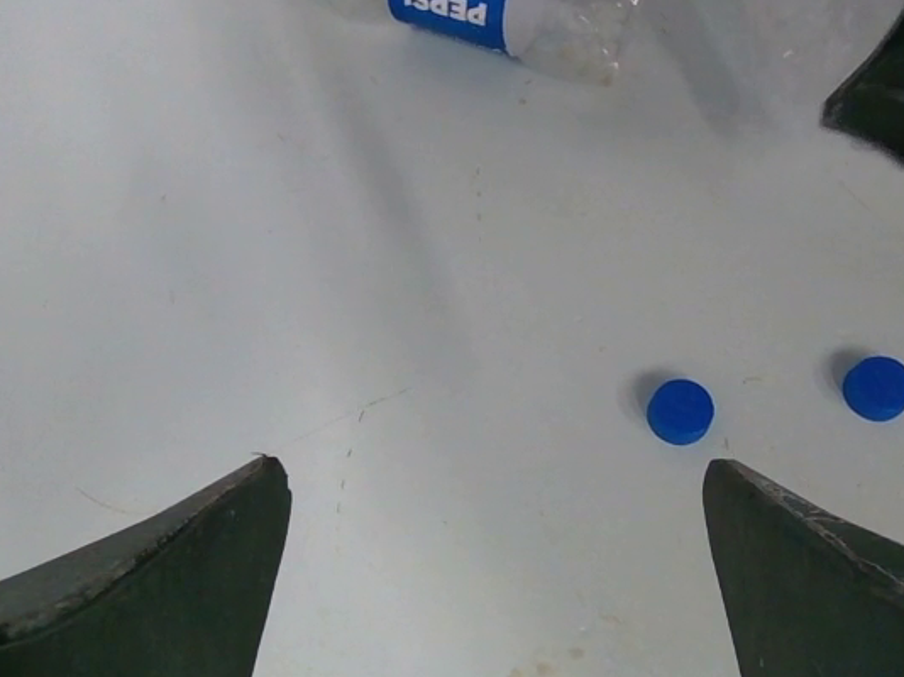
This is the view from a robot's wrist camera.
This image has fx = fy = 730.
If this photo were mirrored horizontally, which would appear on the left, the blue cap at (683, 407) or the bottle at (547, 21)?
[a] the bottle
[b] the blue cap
b
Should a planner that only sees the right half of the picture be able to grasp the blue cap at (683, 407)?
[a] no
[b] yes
b
